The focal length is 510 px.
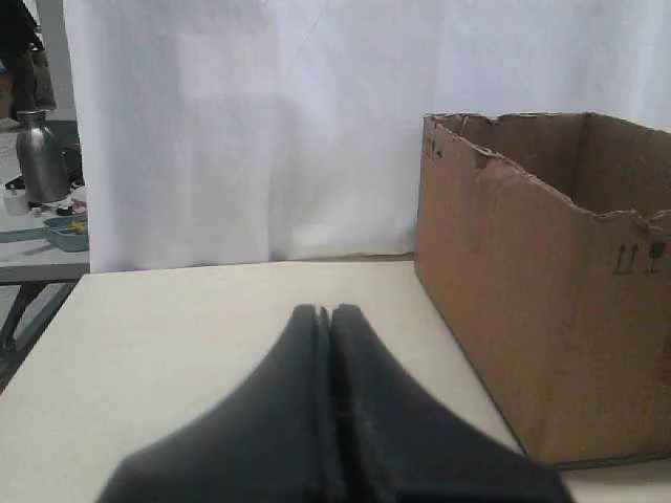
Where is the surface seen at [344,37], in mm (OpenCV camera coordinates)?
(12, -212, 576)

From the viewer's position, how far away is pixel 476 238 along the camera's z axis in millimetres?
432

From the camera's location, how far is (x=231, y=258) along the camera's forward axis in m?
0.66

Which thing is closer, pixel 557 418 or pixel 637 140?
pixel 557 418

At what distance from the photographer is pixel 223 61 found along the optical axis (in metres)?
0.57

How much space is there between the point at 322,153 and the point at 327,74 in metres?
0.09

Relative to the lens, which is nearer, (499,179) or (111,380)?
(499,179)

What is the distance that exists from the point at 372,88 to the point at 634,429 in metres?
0.42

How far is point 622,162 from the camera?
1.795 ft

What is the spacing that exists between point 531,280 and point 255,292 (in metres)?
0.33

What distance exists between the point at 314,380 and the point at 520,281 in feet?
1.02

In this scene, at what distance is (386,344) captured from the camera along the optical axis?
1.611ft

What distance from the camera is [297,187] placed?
0.63 meters

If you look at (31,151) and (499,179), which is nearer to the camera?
(499,179)

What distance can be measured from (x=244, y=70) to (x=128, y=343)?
31.2 cm

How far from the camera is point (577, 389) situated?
13.18 inches

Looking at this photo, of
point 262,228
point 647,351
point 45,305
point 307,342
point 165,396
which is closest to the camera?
point 307,342

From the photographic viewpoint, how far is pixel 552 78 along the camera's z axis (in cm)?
62.1

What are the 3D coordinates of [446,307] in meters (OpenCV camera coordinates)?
(0.112, 0.079, 0.515)

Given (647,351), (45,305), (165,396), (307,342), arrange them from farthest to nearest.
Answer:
(45,305), (165,396), (647,351), (307,342)

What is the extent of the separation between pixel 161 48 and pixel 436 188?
1.077 feet

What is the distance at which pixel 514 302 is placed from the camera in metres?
0.38

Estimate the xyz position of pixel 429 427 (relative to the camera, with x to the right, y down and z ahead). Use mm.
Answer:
(13, 27, 70)
